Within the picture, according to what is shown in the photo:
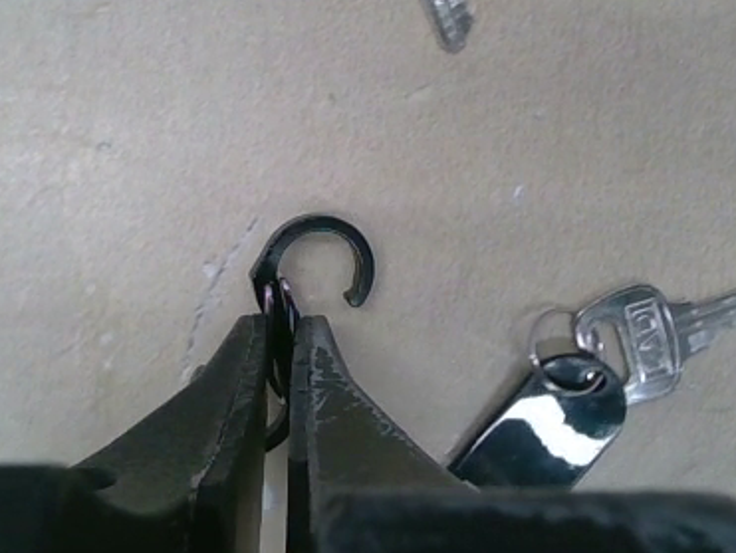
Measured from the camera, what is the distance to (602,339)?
16.4 cm

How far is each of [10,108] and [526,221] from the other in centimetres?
10.5

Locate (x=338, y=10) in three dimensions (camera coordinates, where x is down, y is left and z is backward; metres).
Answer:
(-0.052, 0.006, -0.148)

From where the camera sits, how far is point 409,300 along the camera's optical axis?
0.159 meters

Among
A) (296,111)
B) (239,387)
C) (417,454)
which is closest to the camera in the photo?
(417,454)

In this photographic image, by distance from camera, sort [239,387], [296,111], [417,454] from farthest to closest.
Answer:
[296,111]
[239,387]
[417,454]

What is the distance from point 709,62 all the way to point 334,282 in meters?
0.088

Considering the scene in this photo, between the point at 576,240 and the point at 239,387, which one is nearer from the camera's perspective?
the point at 239,387

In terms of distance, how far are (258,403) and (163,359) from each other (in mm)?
64

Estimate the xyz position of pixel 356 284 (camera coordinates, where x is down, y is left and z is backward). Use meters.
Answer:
(0.001, 0.003, -0.155)

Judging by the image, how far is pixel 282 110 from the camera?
0.151 m

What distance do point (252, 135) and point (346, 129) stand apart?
19 mm

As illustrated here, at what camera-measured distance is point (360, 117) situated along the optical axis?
152 millimetres

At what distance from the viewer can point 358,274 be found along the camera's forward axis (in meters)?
0.155

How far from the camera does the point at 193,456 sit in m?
0.081

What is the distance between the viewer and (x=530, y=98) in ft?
0.507

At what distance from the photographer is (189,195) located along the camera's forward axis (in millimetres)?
152

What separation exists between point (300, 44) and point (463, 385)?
7.7 centimetres

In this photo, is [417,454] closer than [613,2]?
Yes

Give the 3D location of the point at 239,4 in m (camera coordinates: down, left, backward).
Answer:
(-0.053, 0.025, -0.146)

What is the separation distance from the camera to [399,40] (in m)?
0.150

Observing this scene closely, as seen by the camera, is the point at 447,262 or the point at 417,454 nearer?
the point at 417,454

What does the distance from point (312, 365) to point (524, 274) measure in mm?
63
